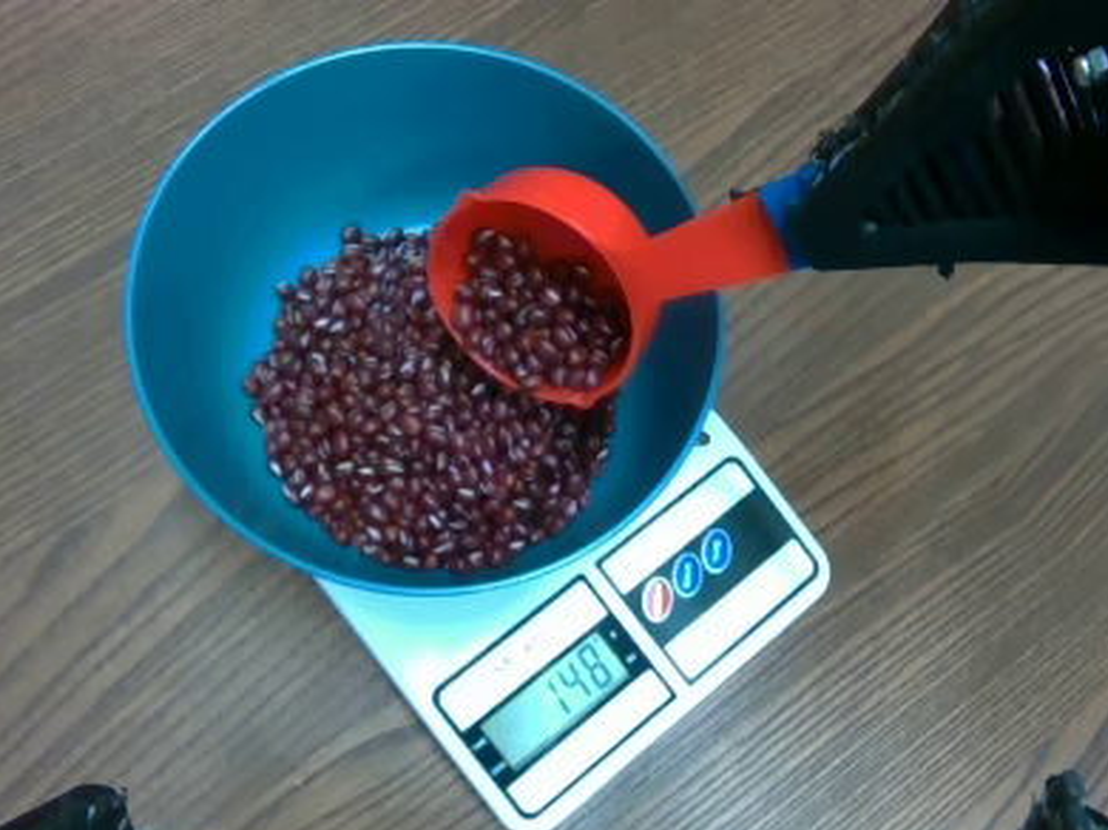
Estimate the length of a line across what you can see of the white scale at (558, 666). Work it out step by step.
Real size ≈ 15.2 cm
Edge pixels: (420, 718), (756, 465)
Apparent size = √((756 − 420)² + (718 − 465)²) = 421 px
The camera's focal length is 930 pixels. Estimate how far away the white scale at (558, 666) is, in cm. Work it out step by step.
Distance from the camera = focal length × real size ÷ apparent size = 930 × 15.2 ÷ 421 = 33.6 cm
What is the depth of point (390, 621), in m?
0.314
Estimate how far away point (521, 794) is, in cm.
31.4
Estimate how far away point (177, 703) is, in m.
0.323
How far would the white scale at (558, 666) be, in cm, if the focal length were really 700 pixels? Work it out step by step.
Distance from the camera = focal length × real size ÷ apparent size = 700 × 15.2 ÷ 421 = 25.3 cm
